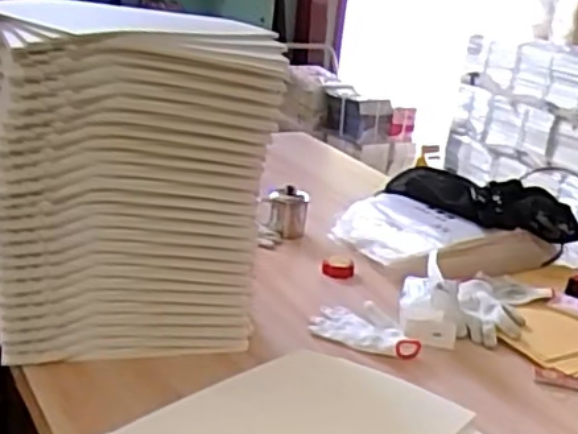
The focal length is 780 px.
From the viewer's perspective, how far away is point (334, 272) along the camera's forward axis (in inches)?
66.51

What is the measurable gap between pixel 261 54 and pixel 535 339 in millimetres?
764

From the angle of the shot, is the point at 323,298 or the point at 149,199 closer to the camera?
the point at 149,199

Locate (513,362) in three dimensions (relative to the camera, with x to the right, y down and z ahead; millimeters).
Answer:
(406, 262, 1386)

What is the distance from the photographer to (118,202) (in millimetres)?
1165

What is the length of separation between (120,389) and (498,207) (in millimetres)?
1027

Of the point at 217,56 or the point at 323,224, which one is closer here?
the point at 217,56

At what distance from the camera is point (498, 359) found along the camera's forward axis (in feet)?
4.584

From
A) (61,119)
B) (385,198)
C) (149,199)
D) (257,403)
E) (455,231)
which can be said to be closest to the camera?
(257,403)

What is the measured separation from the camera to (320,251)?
185.8 centimetres

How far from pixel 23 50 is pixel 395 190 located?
1.068 m

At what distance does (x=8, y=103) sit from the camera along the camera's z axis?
1052 millimetres

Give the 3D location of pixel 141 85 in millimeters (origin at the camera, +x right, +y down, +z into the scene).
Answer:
(-201, -180, 1088)

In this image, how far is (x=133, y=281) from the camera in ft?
4.022

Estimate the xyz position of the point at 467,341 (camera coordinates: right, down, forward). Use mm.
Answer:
(332, 230, 1434)

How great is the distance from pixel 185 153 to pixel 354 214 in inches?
29.95

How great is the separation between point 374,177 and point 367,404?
1538mm

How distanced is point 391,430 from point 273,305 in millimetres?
583

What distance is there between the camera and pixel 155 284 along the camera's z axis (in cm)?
124.2

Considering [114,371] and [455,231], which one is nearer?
[114,371]

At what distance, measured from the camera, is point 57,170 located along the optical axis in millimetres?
1108

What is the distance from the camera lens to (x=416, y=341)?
53.68 inches

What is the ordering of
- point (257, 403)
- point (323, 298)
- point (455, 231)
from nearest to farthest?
point (257, 403), point (323, 298), point (455, 231)
